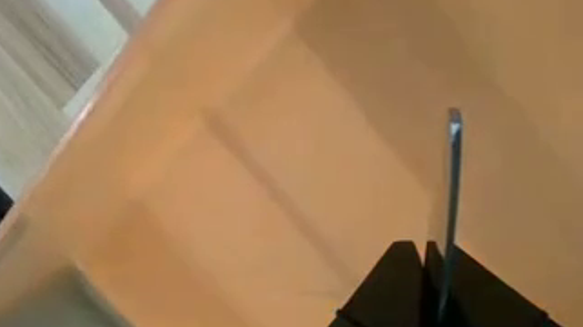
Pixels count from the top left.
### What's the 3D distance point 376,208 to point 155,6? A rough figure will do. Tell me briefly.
Around 8 cm.

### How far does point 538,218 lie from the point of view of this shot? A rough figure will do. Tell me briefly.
About 15 cm.

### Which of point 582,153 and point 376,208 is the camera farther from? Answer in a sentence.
Point 376,208 is further away.

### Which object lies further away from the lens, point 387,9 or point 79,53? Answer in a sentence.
Point 79,53, it's more distant.

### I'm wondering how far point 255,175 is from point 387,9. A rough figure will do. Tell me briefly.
Looks like 7 cm.

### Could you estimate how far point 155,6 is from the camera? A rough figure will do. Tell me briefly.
About 17 cm.

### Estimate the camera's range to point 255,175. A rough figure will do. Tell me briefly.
18 cm, roughly.

